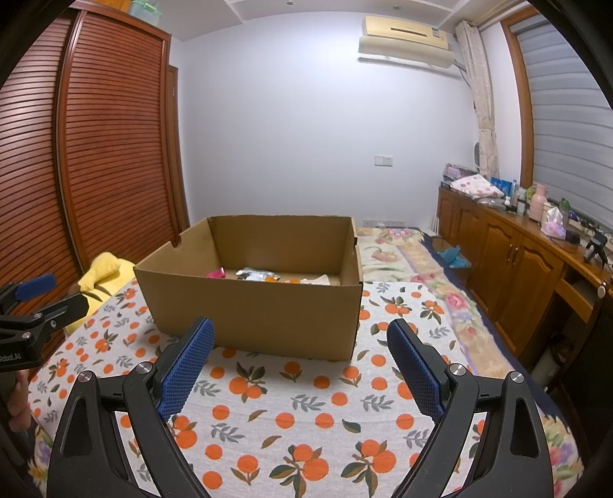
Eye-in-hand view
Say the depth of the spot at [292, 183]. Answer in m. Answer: About 2.099 m.
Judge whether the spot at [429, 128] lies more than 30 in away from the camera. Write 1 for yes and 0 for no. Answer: 1
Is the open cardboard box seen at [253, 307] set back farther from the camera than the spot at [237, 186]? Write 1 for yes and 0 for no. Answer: 0
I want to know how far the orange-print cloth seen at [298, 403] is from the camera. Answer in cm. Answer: About 22.8 cm.
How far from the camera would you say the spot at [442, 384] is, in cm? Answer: About 6.1 cm.
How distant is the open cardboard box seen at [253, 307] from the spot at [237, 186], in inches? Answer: About 82.7 in.
